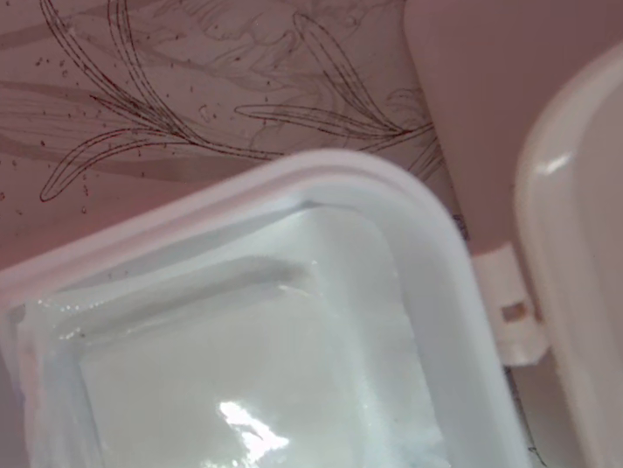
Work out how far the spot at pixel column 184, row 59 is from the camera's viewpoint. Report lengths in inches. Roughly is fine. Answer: I'd say 9 in.
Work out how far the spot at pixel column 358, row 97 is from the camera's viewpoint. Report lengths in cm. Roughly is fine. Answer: The depth is 26 cm.
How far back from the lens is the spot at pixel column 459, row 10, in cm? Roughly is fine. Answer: Its depth is about 24 cm.
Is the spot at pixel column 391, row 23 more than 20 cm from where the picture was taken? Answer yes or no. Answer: yes
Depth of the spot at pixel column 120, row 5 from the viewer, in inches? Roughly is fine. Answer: Depth: 8 in.
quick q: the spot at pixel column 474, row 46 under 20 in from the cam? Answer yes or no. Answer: yes
